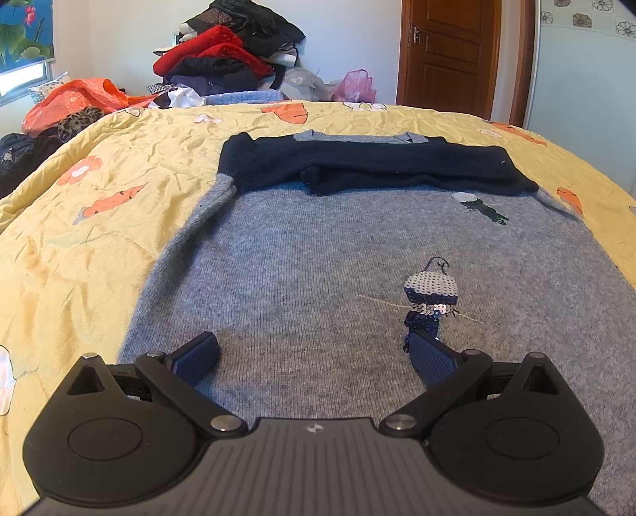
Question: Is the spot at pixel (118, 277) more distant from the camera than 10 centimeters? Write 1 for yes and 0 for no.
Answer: 1

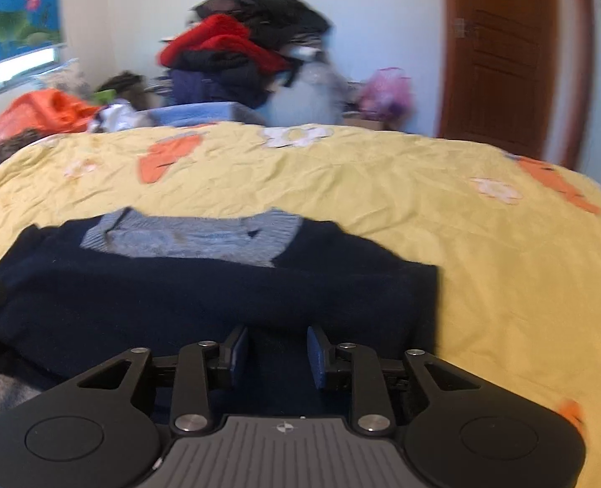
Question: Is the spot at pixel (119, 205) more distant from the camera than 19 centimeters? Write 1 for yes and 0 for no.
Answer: 1

